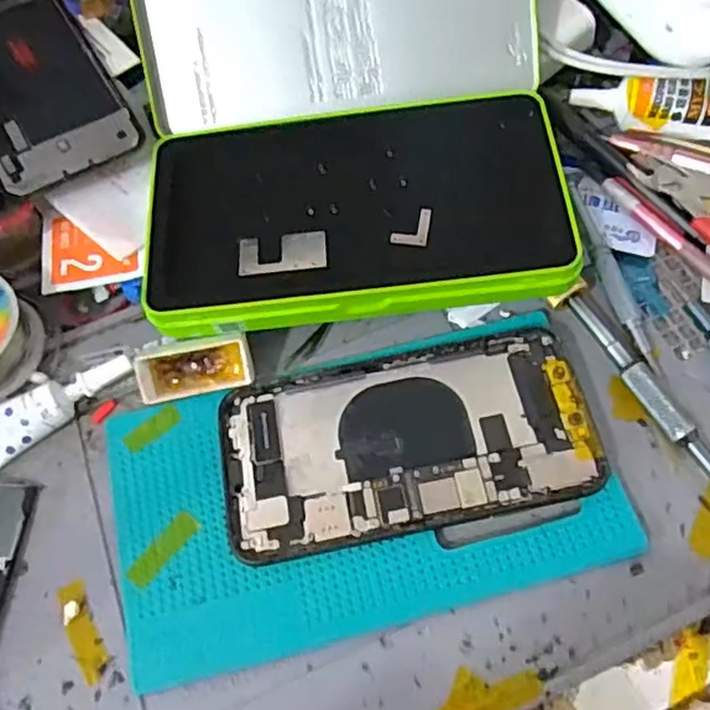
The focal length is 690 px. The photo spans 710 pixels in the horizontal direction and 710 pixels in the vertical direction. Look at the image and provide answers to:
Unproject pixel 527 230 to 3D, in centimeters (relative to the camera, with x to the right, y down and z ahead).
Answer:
(7.5, -5.4, 29.6)

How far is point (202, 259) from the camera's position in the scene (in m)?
0.31

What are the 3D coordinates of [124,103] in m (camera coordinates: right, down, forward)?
(-0.116, -0.127, 0.345)

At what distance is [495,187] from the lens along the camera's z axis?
30.9cm

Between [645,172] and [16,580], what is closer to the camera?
[16,580]

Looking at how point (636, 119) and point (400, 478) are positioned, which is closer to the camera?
point (400, 478)

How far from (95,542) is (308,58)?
243 millimetres

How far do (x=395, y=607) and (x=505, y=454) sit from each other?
0.239 ft

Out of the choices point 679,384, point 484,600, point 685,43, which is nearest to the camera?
point 484,600

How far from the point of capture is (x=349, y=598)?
268 millimetres

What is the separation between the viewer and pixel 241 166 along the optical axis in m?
0.33

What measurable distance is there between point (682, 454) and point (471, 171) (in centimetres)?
15.2

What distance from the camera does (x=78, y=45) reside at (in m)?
0.36

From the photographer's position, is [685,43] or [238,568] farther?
[685,43]

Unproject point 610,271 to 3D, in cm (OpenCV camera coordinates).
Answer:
(11.6, -3.8, 31.1)

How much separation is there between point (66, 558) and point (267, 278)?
0.14 m

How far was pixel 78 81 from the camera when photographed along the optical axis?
346 millimetres

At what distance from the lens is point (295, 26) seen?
33.3 centimetres

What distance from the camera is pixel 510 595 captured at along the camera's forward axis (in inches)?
10.39

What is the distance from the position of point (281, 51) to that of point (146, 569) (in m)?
0.25

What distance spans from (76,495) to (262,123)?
19.6 cm

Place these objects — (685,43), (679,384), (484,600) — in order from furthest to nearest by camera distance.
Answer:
(685,43) > (679,384) > (484,600)

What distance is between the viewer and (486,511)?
270 millimetres
